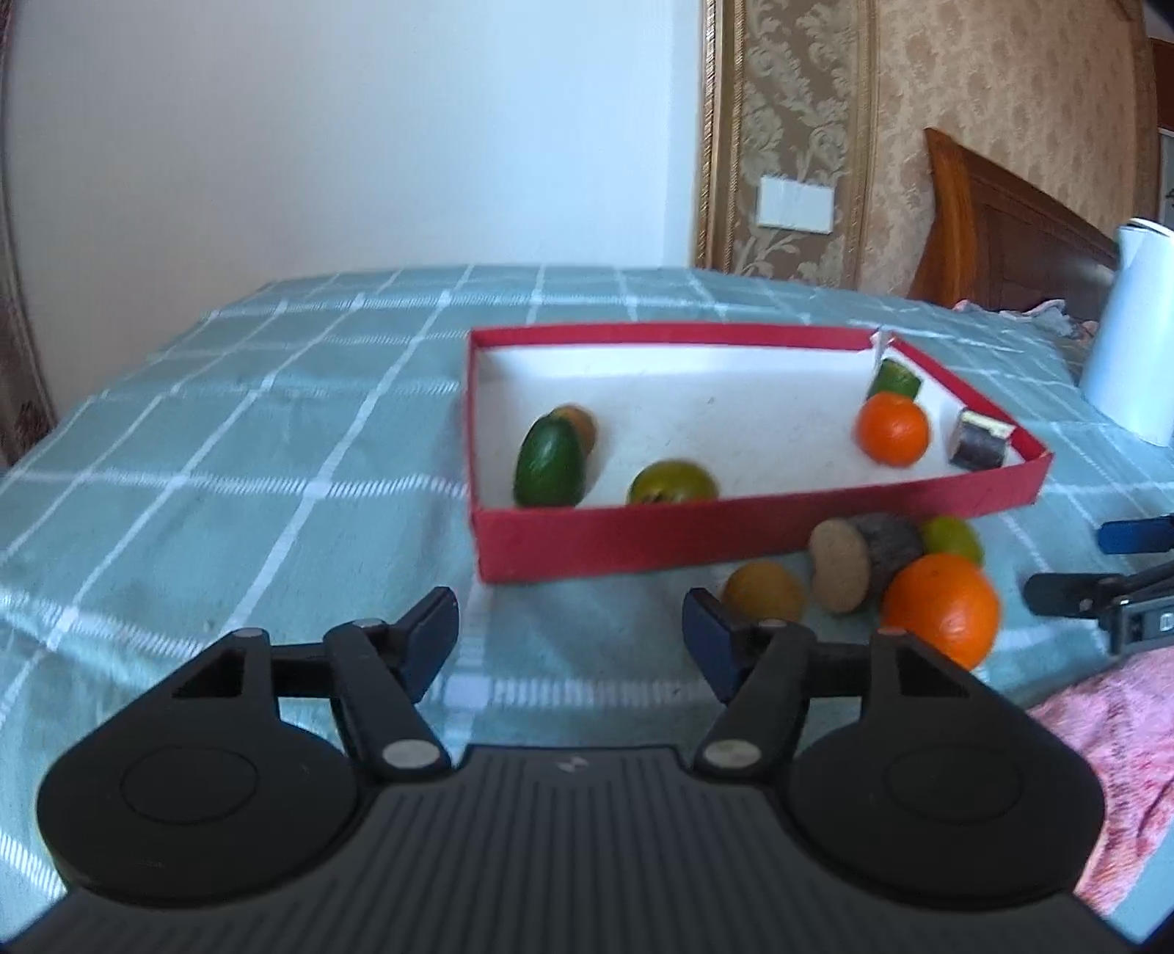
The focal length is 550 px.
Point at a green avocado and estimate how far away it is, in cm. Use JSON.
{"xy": [552, 465], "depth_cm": 21.5}
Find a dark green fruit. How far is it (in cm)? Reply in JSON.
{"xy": [666, 481], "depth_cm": 19.6}
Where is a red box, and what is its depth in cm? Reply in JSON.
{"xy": [764, 402], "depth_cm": 32.4}
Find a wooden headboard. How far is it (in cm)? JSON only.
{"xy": [1000, 246], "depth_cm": 96.4}
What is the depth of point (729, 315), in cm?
50.1
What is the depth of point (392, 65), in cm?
64.3
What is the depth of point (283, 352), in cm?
39.2
